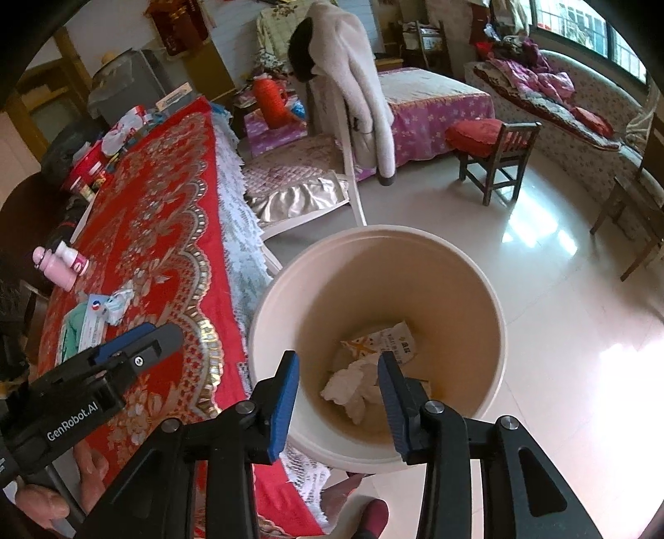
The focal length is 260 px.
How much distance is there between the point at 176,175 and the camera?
0.456m

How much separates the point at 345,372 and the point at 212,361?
25.0cm

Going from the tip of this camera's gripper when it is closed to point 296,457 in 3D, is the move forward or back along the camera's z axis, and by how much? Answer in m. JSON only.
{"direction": "forward", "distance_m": 0.093}

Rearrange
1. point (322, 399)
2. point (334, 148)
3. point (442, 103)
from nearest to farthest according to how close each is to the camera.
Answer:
point (322, 399) < point (334, 148) < point (442, 103)

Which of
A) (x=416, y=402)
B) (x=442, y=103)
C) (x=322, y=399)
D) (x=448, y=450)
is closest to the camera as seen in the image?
(x=448, y=450)

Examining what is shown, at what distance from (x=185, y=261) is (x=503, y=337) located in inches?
14.44

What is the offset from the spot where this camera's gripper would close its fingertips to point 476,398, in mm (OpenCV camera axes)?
(132, 61, 70)

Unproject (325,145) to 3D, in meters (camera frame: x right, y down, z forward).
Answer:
(-0.032, -0.570, 0.858)

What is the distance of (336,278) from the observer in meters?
0.349

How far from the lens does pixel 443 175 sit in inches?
50.62

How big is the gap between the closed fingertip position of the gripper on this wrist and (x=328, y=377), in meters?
0.315

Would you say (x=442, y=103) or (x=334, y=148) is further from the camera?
(x=442, y=103)

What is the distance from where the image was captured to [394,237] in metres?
0.290

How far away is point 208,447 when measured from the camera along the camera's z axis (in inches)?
2.46

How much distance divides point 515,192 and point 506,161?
26.3cm

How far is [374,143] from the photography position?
63.0 centimetres

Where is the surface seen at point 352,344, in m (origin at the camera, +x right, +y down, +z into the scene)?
(0.034, 0.088, 0.450)

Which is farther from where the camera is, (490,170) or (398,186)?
(398,186)

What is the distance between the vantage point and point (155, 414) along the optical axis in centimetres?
19.4

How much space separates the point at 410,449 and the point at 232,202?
51.6cm

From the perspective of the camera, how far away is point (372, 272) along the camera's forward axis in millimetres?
352

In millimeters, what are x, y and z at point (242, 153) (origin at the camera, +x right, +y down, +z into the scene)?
(-488, -754, 1156)

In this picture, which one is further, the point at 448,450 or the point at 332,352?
the point at 332,352

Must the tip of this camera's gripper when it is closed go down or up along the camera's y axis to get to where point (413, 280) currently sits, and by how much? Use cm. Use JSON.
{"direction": "up", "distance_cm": 5.6}

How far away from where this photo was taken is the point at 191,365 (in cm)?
21.1

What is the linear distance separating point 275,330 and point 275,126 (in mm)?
1239

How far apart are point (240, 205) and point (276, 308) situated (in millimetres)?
351
